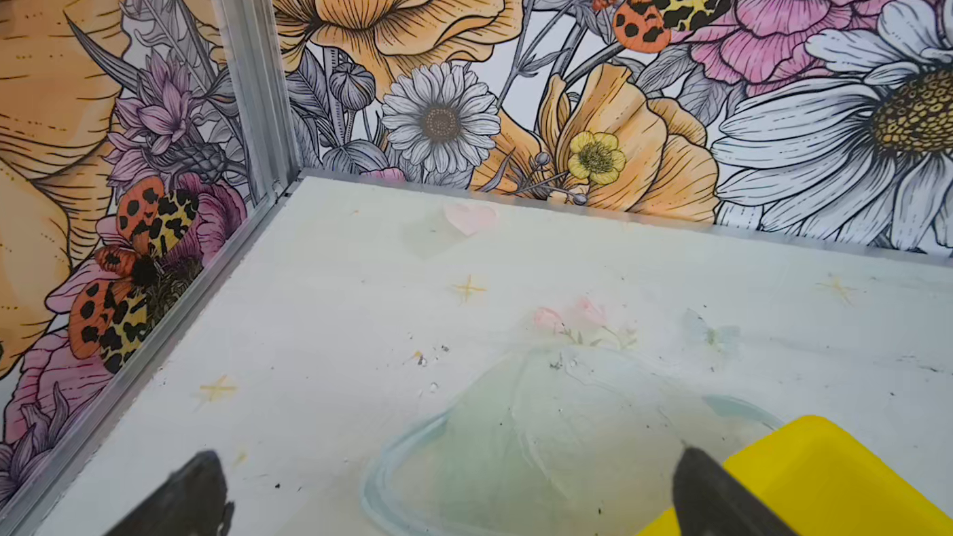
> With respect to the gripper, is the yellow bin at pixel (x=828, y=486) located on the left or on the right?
right
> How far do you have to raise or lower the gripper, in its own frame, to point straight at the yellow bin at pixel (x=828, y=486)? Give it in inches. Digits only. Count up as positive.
-5.1
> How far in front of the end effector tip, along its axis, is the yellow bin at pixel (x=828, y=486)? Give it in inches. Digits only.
3.5
